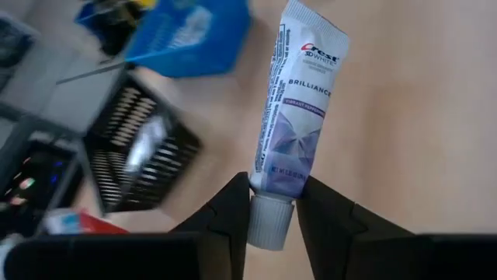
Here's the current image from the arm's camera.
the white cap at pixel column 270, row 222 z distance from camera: 9.0 cm.
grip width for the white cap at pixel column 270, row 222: 1.5 cm.
